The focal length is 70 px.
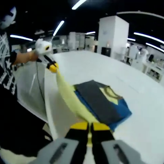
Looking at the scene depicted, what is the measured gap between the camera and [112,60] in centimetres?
106.3

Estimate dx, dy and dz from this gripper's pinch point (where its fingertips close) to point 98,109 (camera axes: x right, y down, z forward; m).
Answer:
(0.047, 0.055, 0.167)

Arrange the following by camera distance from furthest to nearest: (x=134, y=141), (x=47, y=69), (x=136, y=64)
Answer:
(x=136, y=64) → (x=47, y=69) → (x=134, y=141)

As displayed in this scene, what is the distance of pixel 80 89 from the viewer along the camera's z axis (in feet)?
1.322

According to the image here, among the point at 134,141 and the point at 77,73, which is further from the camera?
the point at 77,73

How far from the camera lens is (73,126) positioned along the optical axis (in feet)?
0.297

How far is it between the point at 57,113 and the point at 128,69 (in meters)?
0.932

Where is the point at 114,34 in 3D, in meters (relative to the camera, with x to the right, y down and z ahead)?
(1.243, -1.949, 2.184)

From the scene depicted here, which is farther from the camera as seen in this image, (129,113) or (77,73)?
(77,73)

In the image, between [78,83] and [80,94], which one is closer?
[80,94]

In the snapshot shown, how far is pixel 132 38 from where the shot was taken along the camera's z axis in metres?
3.777

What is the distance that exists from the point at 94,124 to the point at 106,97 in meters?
0.282

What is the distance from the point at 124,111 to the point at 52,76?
1.903 ft

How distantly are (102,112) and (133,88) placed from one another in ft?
1.148

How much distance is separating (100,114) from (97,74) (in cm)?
38.5

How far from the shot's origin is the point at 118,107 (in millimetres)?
297

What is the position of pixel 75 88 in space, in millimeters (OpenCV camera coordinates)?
(-39, 39, 420)

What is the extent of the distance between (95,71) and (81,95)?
34.6cm

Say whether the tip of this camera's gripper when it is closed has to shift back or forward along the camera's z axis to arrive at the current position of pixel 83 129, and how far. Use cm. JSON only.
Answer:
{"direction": "back", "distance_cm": 4.0}

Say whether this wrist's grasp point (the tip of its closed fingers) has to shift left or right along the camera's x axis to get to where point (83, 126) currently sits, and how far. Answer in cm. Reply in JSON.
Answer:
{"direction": "left", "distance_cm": 2.1}

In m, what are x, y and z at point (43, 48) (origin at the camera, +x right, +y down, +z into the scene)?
(-0.180, -0.159, 0.275)

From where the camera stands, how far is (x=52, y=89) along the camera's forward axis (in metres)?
0.426

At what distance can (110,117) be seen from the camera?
25.0 cm

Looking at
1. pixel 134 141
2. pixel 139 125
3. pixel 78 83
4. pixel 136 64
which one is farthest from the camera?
pixel 136 64

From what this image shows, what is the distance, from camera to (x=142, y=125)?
0.189 metres

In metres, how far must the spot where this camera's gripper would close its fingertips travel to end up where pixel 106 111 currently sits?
0.185

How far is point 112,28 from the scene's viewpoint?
6.950 ft
